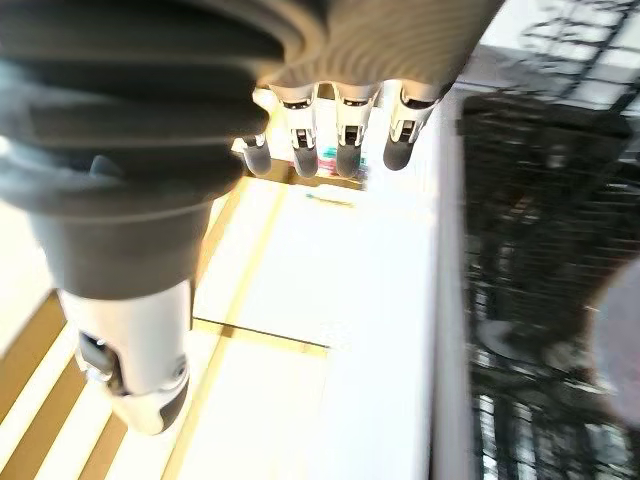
Which has more distance from the camera: the point at (71, 298) or the point at (154, 423)?
=> The point at (154, 423) lies farther out.
Which has more distance from the camera: the point at (16, 172) or the point at (142, 345)?
=> The point at (142, 345) lies farther out.
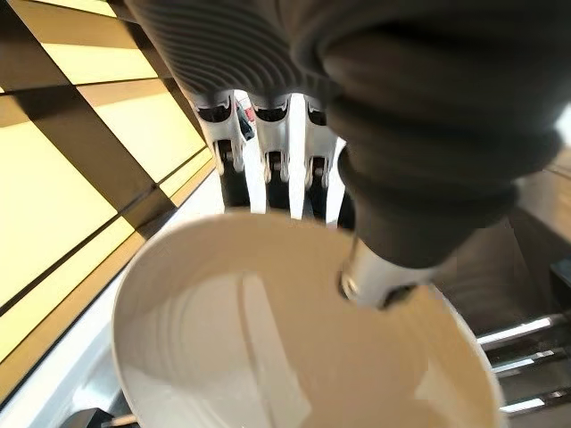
Which has more distance from the camera: the point at (524, 97) or the point at (421, 258)?
=> The point at (421, 258) lies farther out.
Which has more distance from the camera: the point at (115, 347) or the point at (354, 184)?
=> The point at (115, 347) lies farther out.
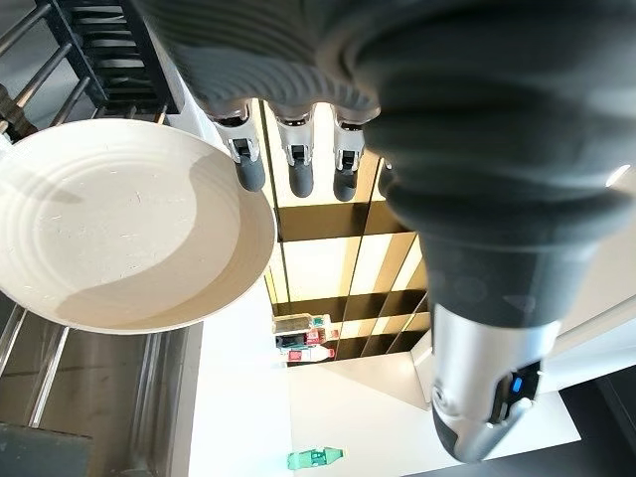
Which has more distance from the camera: the point at (388, 191) or the point at (53, 61)?
=> The point at (53, 61) lies farther out.
Which has more distance from the camera: the point at (547, 295) or the point at (203, 382)?
=> The point at (203, 382) lies farther out.
